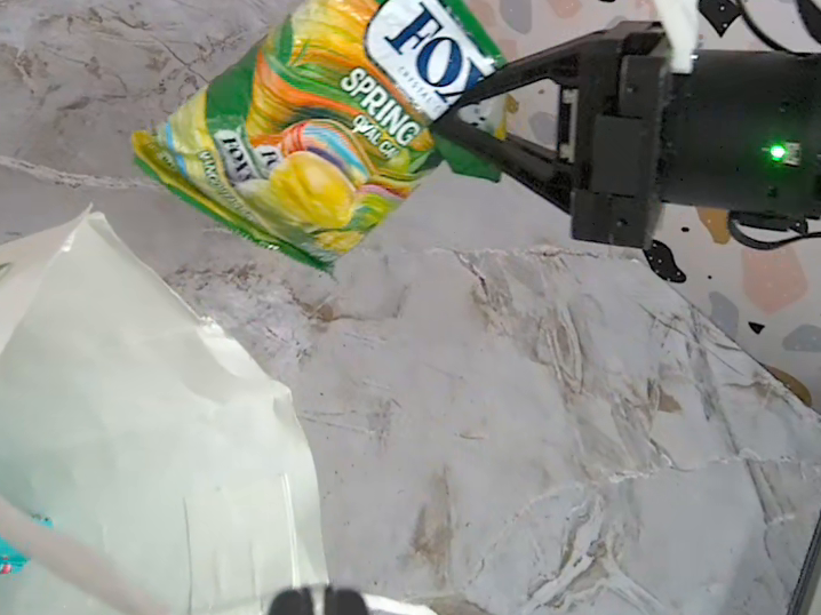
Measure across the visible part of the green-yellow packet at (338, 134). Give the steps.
Actual span: about 13.5 cm
Edge pixels: (239, 231), (468, 9)
Span in pixels = sqrt((468 - 239)^2 + (231 - 9)^2) = 319 px
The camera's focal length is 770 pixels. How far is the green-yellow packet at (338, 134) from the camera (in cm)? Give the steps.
Depth = focal length * actual span / span in pixels = 770 * 13.5 / 319 = 32.6 cm
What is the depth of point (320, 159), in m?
0.327
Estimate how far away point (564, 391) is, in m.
0.539
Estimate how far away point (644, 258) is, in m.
0.732
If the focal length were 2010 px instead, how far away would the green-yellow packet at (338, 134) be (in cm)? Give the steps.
Depth = focal length * actual span / span in pixels = 2010 * 13.5 / 319 = 85.1 cm
